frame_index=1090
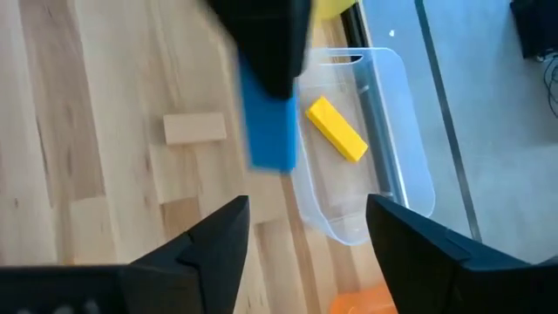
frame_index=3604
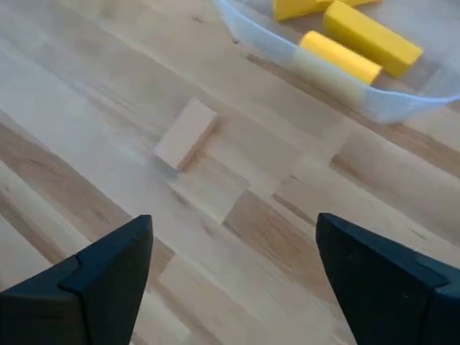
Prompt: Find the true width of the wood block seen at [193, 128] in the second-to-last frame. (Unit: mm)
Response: 31mm

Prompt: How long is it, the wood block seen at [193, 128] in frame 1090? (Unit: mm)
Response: 62mm

